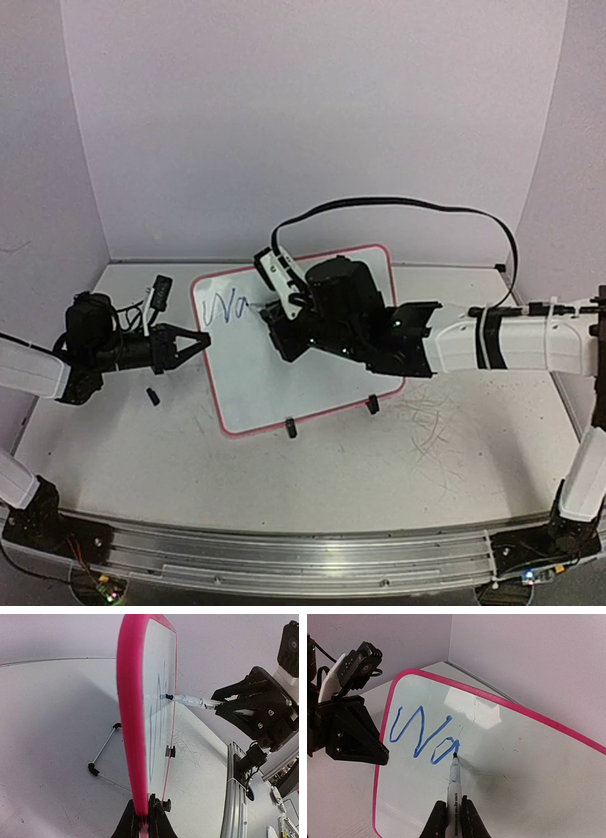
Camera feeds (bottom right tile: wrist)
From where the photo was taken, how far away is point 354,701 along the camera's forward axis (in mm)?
201

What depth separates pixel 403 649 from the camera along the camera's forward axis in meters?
0.540

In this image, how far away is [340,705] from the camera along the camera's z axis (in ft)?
0.525

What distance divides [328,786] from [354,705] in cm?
25.1

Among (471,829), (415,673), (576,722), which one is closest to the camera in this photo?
(471,829)

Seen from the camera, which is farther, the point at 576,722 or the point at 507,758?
the point at 576,722

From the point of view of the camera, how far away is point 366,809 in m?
0.263

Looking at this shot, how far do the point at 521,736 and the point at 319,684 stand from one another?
0.790 ft

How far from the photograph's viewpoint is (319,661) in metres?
0.334

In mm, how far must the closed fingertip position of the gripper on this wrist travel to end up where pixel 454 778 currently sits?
24

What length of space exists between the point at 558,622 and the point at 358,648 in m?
0.479

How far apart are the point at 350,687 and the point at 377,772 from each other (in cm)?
10.8

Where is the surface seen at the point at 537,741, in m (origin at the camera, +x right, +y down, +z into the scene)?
(0.067, 0.012, 0.116)

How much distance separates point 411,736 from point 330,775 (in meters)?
0.309

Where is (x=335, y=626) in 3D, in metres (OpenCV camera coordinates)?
(-0.335, -0.284, 0.310)

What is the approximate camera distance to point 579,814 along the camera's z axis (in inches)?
4.26

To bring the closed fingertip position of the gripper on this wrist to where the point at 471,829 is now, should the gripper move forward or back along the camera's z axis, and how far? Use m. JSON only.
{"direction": "back", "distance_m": 0.031}

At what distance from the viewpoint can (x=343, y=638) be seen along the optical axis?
1.158 feet

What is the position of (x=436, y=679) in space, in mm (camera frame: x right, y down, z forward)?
(-15, -41, 136)

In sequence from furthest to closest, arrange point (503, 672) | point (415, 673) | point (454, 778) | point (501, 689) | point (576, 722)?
point (501, 689)
point (503, 672)
point (576, 722)
point (415, 673)
point (454, 778)

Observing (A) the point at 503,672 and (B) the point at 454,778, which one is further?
(A) the point at 503,672

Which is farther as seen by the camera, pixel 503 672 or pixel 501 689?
pixel 501 689

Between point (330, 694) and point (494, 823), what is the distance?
236mm

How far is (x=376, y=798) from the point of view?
0.195 metres

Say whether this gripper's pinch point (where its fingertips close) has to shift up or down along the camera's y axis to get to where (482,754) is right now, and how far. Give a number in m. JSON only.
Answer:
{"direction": "up", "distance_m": 0.027}

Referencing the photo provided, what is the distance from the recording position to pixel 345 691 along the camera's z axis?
15.7 cm

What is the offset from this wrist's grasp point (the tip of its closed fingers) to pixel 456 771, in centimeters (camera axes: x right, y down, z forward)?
(0.1, -1.6, 2.9)
